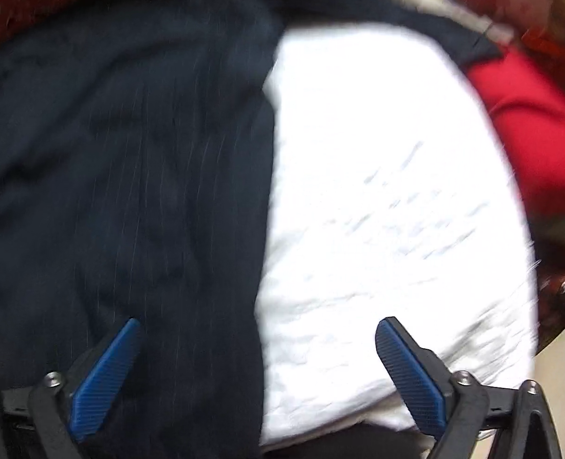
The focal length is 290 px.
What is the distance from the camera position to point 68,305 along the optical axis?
11.5 centimetres

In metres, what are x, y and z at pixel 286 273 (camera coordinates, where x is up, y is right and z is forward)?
(-0.022, 0.002, 0.143)

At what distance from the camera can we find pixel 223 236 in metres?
0.14

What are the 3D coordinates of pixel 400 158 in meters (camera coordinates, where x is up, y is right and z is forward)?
(0.050, 0.084, 0.186)

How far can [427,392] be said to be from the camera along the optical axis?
0.07 metres

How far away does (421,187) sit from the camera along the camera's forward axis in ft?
0.57

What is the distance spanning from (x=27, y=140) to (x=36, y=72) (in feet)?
0.28

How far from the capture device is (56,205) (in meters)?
0.13

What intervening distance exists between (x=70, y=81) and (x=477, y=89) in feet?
1.52

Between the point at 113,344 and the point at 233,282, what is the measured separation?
0.07 m

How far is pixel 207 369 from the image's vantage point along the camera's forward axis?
12.0 centimetres

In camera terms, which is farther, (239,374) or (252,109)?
(252,109)

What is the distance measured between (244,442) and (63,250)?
0.14 metres

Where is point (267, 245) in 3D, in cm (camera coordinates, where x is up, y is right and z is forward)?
(-0.8, -0.8, 14.9)

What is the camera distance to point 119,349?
0.275ft

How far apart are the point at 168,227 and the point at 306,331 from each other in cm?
8.7

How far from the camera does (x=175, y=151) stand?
152 millimetres

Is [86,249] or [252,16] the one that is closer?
[86,249]

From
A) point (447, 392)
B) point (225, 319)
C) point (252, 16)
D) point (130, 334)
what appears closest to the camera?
point (447, 392)

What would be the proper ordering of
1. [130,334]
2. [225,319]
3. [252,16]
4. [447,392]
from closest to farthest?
1. [447,392]
2. [130,334]
3. [225,319]
4. [252,16]

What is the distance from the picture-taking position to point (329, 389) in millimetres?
123

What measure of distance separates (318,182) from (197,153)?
0.236ft

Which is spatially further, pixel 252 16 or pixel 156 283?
pixel 252 16
